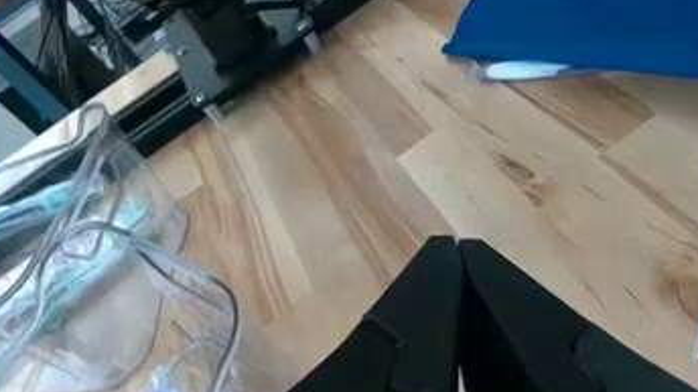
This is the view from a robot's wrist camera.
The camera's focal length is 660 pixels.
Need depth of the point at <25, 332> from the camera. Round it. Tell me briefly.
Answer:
Around 52 cm.
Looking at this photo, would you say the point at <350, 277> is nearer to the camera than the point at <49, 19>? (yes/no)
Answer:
yes
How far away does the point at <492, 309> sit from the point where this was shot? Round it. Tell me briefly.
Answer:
The depth is 8 cm.
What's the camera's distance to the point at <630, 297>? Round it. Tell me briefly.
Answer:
Maybe 30 cm.
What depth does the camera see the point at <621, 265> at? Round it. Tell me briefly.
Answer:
The camera is 31 cm from the point at <621, 265>.
